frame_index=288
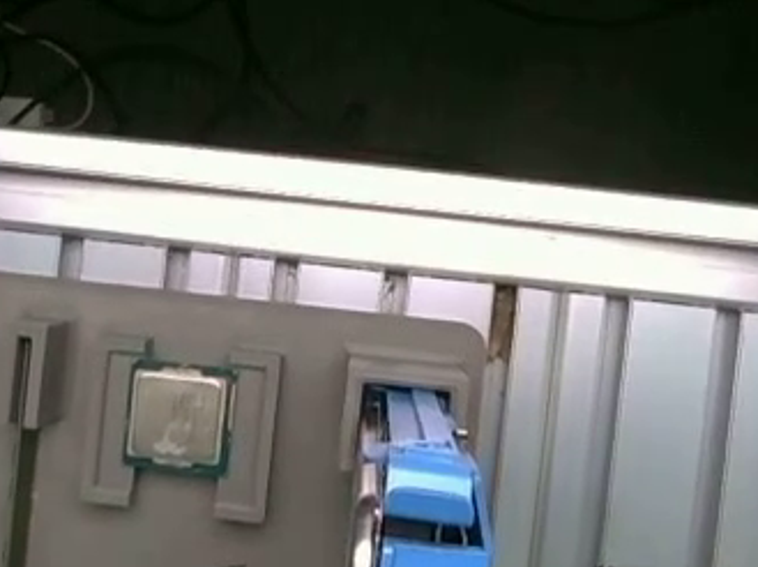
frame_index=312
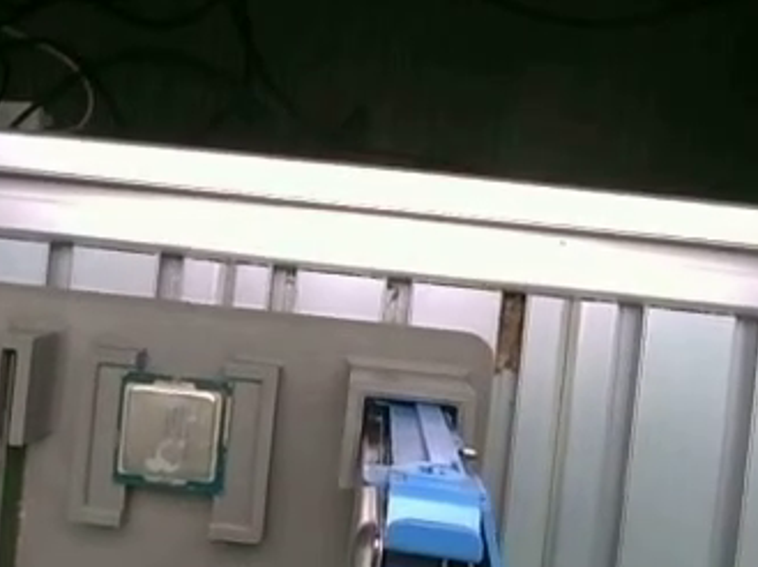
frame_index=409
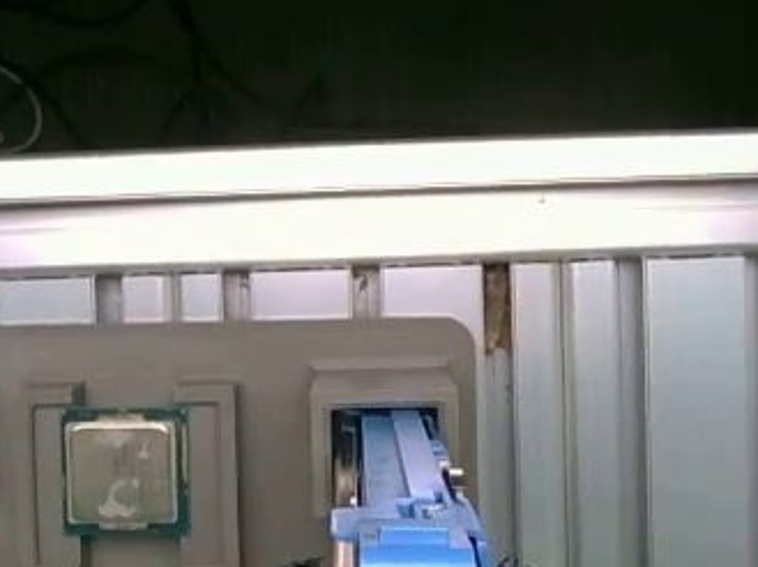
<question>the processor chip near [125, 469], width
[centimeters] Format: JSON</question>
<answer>{"answer_cm": 3.6}</answer>
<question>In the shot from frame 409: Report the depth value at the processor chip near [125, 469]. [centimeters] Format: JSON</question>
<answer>{"answer_cm": 26.2}</answer>
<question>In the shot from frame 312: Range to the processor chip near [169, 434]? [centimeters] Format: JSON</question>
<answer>{"answer_cm": 29.9}</answer>
